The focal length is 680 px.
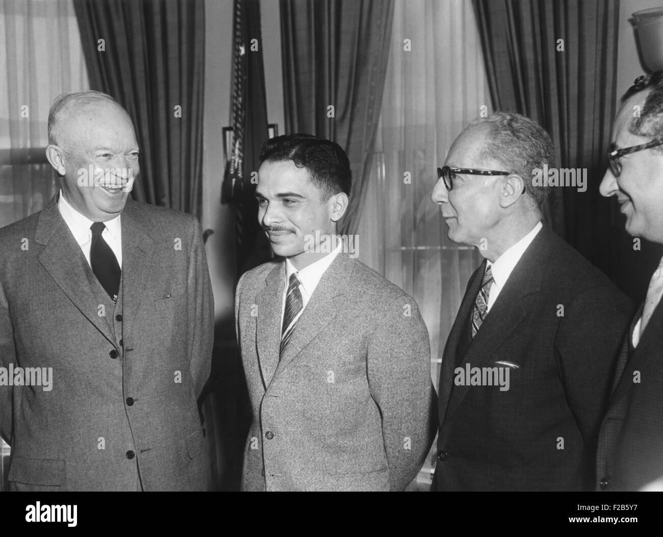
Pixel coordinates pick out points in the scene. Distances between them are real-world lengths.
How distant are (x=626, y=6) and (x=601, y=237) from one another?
121cm

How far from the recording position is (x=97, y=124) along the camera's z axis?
2289mm

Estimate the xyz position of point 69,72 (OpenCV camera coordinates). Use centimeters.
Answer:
(-172, -128, 444)

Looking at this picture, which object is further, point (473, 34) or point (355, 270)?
point (473, 34)

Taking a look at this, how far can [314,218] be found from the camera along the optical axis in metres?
2.18

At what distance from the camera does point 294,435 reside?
2037 millimetres

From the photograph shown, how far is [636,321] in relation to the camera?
5.88 feet

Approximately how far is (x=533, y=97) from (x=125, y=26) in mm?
2645

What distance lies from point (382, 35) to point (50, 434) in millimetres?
2983

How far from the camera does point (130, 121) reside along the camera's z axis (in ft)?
7.73

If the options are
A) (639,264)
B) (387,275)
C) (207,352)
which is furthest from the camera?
(387,275)

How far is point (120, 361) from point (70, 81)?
289 centimetres

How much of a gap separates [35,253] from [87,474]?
0.74m

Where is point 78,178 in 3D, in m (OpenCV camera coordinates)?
(-0.85, -0.30, 2.28)

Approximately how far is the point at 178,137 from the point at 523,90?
219cm

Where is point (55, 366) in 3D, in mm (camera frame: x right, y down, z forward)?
(-889, 315, 2182)

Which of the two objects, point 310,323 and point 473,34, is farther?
point 473,34

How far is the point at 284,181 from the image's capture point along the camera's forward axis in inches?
85.3

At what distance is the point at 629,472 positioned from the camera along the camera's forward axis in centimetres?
169

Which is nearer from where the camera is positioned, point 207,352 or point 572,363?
point 572,363

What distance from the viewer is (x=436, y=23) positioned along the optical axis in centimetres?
404

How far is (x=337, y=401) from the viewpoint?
2.04 metres

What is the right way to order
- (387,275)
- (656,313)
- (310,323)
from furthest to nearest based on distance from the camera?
(387,275) > (310,323) > (656,313)
